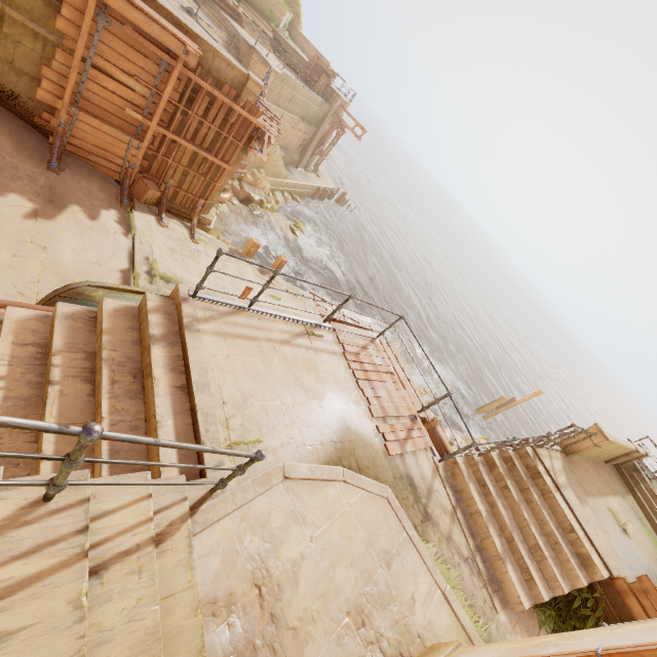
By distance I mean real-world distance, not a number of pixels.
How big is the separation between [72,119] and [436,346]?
32.6 m

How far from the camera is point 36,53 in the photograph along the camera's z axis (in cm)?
838

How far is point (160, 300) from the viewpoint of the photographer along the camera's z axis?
5023mm

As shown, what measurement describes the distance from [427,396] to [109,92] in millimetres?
22815

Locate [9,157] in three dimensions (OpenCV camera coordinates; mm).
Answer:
(-8043, -4313, 8289)

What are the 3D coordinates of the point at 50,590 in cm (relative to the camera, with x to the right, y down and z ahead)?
(-160, 151, 190)

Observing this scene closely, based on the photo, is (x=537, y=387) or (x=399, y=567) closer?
(x=399, y=567)

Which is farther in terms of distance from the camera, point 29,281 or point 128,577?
point 29,281

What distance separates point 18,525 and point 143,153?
11.7 meters

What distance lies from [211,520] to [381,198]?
75.0 metres

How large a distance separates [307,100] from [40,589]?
1224 inches

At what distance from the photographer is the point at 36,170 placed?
341 inches

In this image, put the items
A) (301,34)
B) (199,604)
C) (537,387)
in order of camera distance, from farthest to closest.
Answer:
(537,387) → (301,34) → (199,604)

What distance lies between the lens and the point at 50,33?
26.8ft

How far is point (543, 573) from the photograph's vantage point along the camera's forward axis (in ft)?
20.5

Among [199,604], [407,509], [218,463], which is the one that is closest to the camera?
[199,604]

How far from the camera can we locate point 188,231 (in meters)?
12.6

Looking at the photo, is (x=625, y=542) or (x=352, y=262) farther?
(x=352, y=262)

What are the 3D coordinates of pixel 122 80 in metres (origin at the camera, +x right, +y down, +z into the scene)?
(-5.79, -6.97, 9.23)

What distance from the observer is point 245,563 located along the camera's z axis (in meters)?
3.28

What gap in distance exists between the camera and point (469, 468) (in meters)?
7.29

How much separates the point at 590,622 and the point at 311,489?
6.61 metres

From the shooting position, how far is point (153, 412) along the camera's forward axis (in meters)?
3.98
